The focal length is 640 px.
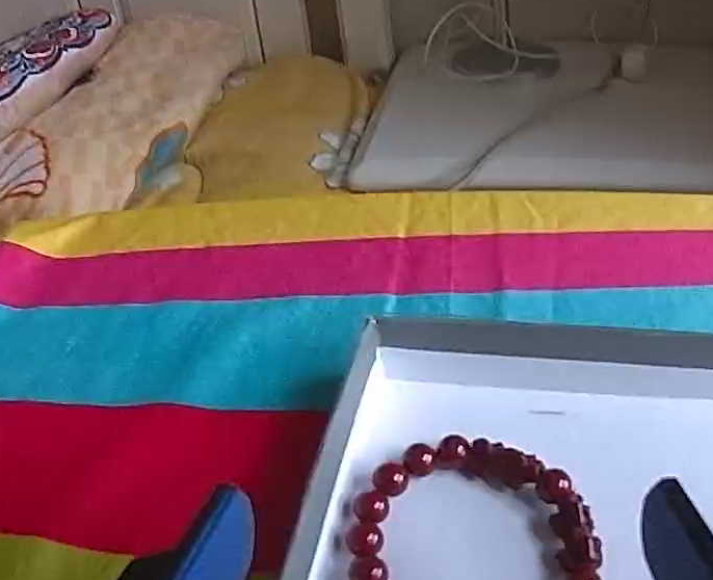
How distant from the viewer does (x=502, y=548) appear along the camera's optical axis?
180mm

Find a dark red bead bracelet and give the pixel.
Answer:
(474, 555)

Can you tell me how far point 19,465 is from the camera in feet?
0.787

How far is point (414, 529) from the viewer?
0.624 feet

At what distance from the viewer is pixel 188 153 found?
0.790 metres

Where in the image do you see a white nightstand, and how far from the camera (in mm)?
[597, 134], 651 mm

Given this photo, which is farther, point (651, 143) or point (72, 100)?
point (72, 100)

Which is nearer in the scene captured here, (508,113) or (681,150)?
(681,150)

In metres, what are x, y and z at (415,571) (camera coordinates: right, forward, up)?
(0.016, 0.179, -0.084)

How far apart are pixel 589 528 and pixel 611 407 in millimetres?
53

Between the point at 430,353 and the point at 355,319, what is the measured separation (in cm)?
5.3

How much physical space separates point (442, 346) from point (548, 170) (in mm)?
437

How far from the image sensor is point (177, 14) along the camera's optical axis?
3.002 ft

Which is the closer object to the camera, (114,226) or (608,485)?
(608,485)

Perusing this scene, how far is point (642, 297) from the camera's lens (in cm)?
25.8

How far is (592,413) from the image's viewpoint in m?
0.210

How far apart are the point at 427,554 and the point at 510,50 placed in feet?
2.480

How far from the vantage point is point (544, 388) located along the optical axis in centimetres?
22.1

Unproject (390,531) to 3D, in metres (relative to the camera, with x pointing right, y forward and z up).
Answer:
(0.009, 0.191, -0.076)
